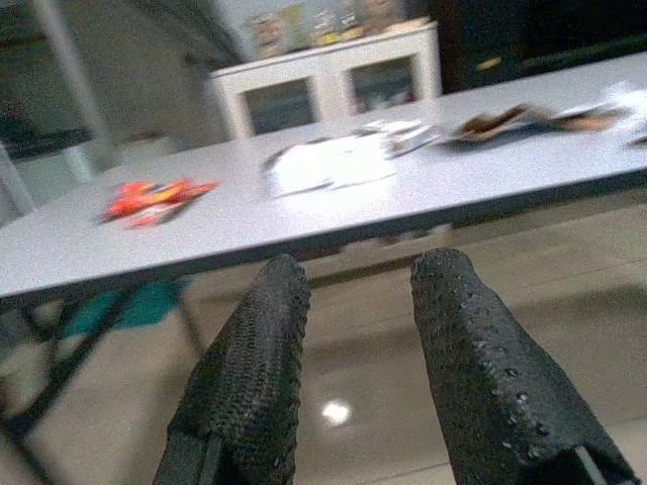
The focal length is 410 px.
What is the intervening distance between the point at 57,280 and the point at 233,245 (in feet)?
0.634

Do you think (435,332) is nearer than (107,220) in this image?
Yes

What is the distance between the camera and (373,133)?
611 millimetres

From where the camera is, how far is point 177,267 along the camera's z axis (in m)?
0.408

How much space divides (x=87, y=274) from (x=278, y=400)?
437 millimetres

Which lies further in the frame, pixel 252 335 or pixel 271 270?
pixel 271 270

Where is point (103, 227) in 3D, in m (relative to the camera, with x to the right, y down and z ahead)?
(-0.304, -0.020, 0.560)

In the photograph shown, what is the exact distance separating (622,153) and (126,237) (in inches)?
22.21

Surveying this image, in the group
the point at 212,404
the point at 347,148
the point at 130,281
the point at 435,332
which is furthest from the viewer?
the point at 347,148

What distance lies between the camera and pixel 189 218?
20.54 inches

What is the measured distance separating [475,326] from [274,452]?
0.122 feet

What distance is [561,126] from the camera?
525 millimetres

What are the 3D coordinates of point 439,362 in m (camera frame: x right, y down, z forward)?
(0.022, 0.023, 0.078)

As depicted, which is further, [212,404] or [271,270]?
[271,270]

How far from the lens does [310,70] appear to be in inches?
51.24

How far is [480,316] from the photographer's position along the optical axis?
69 mm

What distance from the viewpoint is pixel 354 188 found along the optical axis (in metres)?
0.495

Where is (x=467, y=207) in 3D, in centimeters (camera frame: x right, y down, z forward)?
(13.5, -3.3, 38.8)

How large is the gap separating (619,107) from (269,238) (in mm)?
488

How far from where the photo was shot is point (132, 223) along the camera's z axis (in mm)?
542

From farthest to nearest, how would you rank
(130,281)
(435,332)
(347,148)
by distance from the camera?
(347,148) → (130,281) → (435,332)

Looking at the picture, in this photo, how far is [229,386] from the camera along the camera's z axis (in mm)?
61
